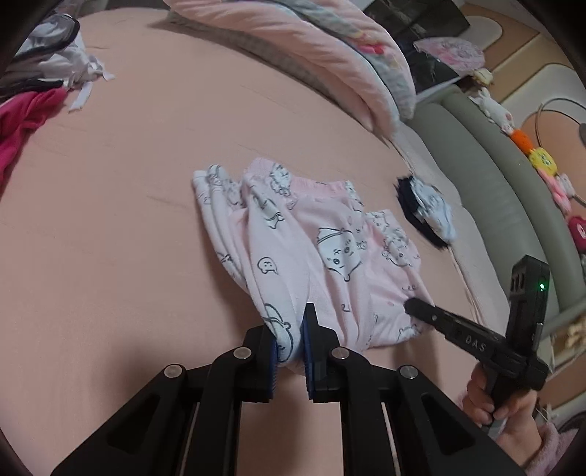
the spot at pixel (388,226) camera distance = 273 mm
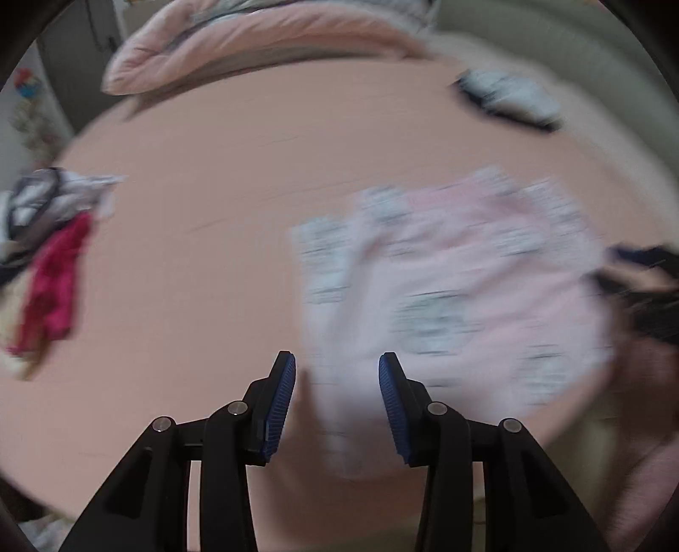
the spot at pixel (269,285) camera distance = 199 mm
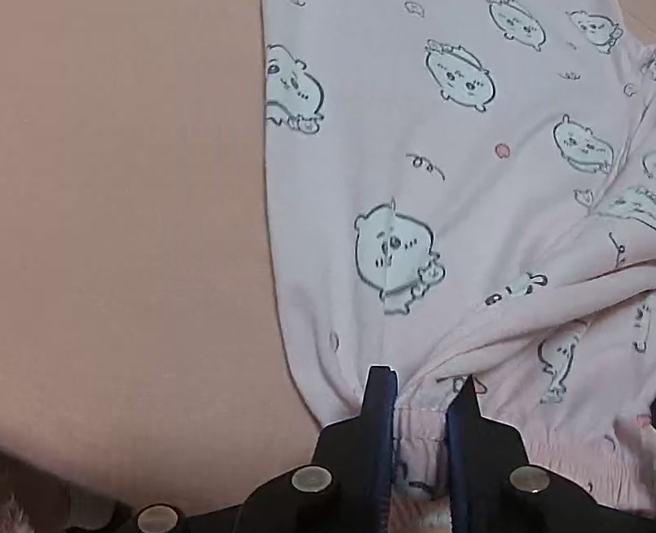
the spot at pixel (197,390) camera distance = 156 mm
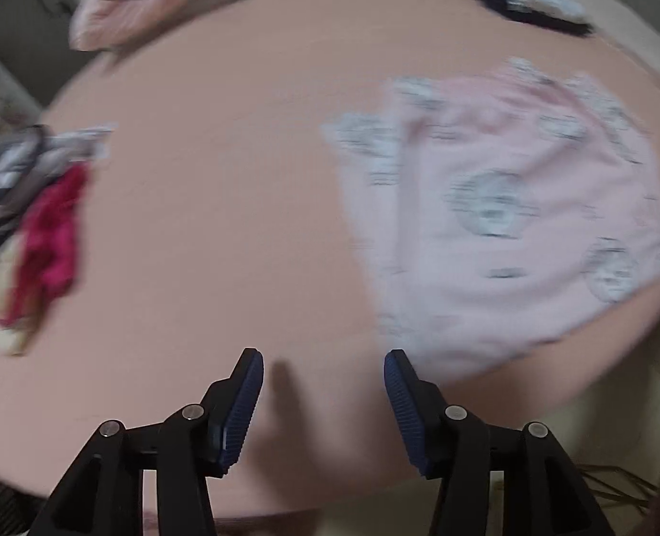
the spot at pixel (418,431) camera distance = 74 mm
